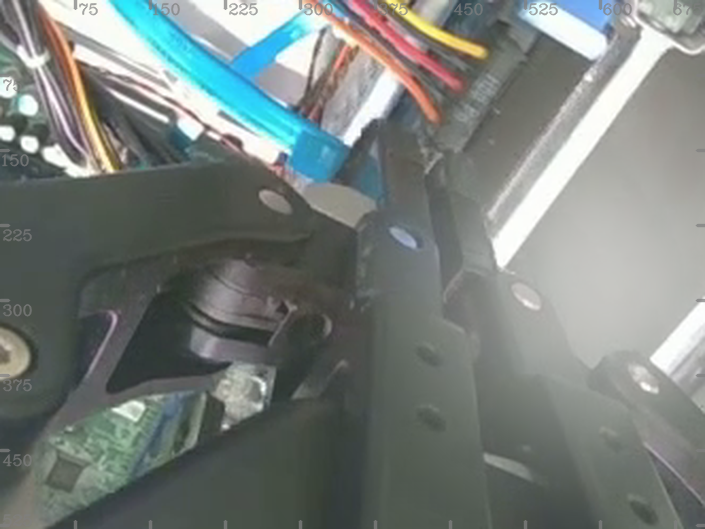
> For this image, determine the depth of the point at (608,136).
11.8in
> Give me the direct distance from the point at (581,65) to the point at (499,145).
0.9in
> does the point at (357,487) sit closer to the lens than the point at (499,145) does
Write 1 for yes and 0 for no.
1
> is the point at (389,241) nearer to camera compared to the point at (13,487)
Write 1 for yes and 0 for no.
0
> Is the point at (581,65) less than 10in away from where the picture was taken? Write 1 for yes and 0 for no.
1
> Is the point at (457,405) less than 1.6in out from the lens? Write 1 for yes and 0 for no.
0
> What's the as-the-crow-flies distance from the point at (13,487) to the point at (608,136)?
10.5in
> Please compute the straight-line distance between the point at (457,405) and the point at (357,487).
0.7in
